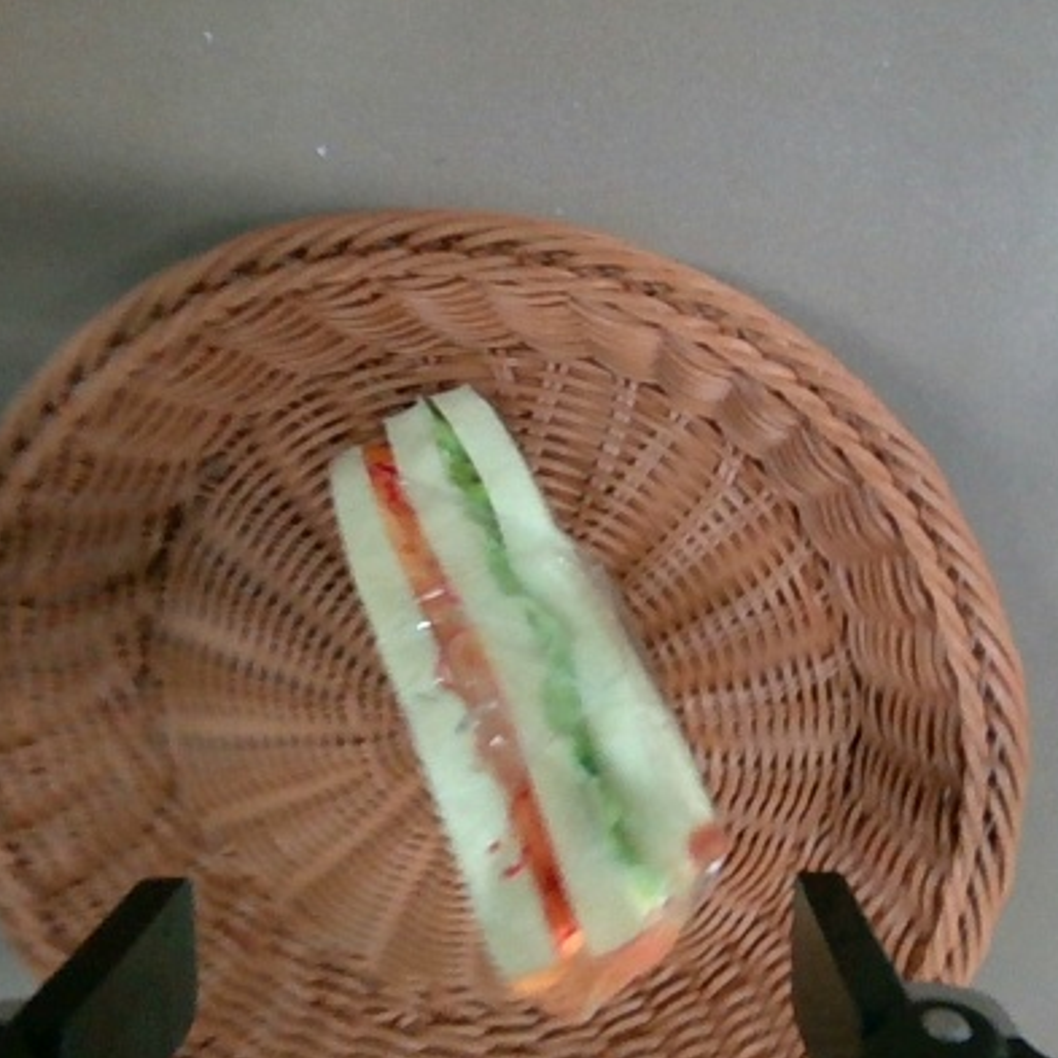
Can the hand, opened 2 centimeters, get around the sandwich?
No
camera to the basket distance pls
Roughly is fine. Tell me briefly.
Approximately 29 centimeters.
